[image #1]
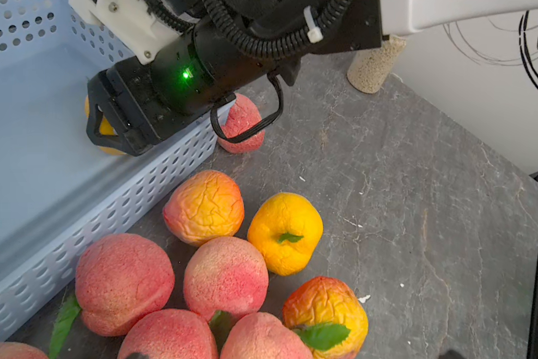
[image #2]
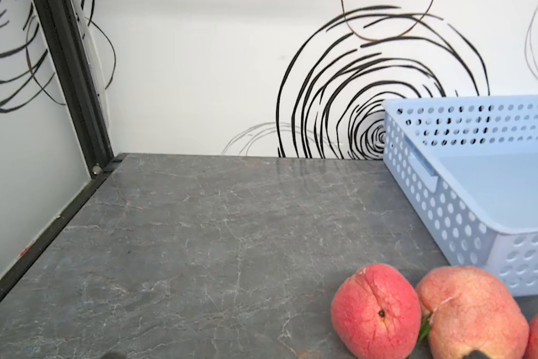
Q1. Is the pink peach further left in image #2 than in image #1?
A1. no

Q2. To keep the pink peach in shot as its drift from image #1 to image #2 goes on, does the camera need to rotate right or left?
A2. right

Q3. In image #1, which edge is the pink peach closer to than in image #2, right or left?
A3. left

